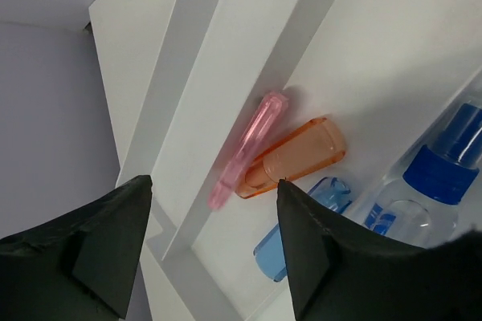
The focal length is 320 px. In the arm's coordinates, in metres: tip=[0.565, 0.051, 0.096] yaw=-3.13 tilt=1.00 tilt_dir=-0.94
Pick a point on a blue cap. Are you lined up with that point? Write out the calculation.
Blue cap: pixel (271, 257)
Going straight down, the gripper lands at: (280, 169)
Offset right in the image ≈ -0.005 m
Offset up in the image ≈ -0.058 m
Image right, in the arm's axes = (cos(yaw), sin(yaw)) = (cos(-3.13), sin(-3.13)) = (-1.000, -0.012)
Image up, in the arm's axes = (-sin(yaw), cos(yaw)) = (0.012, -1.000)
Move = offset right × image right + offset up × image up = -0.005 × (-1.000, -0.012) + (-0.058) × (0.012, -1.000) = (0.004, 0.058) m
Target = tip + move = (0.565, 0.051) + (0.004, 0.058) = (0.569, 0.109) m
Distance to move = √(0.004² + 0.058²) = 0.058 m
Lined up (within 0.02 m)? 0.058 ≥ 0.02, so no
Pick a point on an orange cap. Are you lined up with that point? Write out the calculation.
Orange cap: pixel (298, 155)
Going straight down, the gripper lands at: (280, 169)
Offset right in the image ≈ 0.012 m
Offset up in the image ≈ 0.010 m
Image right, in the arm's axes = (cos(yaw), sin(yaw)) = (cos(-3.13), sin(-3.13)) = (-1.000, -0.012)
Image up, in the arm's axes = (-sin(yaw), cos(yaw)) = (0.012, -1.000)
Move = offset right × image right + offset up × image up = 0.012 × (-1.000, -0.012) + 0.010 × (0.012, -1.000) = (-0.012, -0.010) m
Target = tip + move = (0.565, 0.051) + (-0.012, -0.010) = (0.553, 0.041) m
Distance to move = √((-0.012)² + (-0.010)²) = 0.016 m
Lined up (within 0.02 m)? 0.016 < 0.02, so yes
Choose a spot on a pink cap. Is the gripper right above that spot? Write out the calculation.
Pink cap: pixel (248, 148)
Going straight down, the gripper lands at: (280, 169)
Offset right in the image ≈ -0.019 m
Offset up in the image ≈ 0.012 m
Image right, in the arm's axes = (cos(yaw), sin(yaw)) = (cos(-3.13), sin(-3.13)) = (-1.000, -0.012)
Image up, in the arm's axes = (-sin(yaw), cos(yaw)) = (0.012, -1.000)
Move = offset right × image right + offset up × image up = -0.019 × (-1.000, -0.012) + 0.012 × (0.012, -1.000) = (0.019, -0.012) m
Target = tip + move = (0.565, 0.051) + (0.019, -0.012) = (0.584, 0.039) m
Distance to move = √(0.019² + (-0.012)²) = 0.022 m
Lined up (within 0.02 m)? 0.022 ≥ 0.02, so no
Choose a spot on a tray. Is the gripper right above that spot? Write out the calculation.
Tray: pixel (178, 232)
Going straight down, the gripper lands at: (280, 169)
Offset right in the image ≈ -0.092 m
Offset up in the image ≈ -0.064 m
Image right, in the arm's axes = (cos(yaw), sin(yaw)) = (cos(-3.13), sin(-3.13)) = (-1.000, -0.012)
Image up, in the arm's axes = (-sin(yaw), cos(yaw)) = (0.012, -1.000)
Move = offset right × image right + offset up × image up = -0.092 × (-1.000, -0.012) + (-0.064) × (0.012, -1.000) = (0.091, 0.065) m
Target = tip + move = (0.565, 0.051) + (0.091, 0.065) = (0.656, 0.116) m
Distance to move = √(0.091² + 0.065²) = 0.112 m
Lined up (within 0.02 m)? 0.112 ≥ 0.02, so no
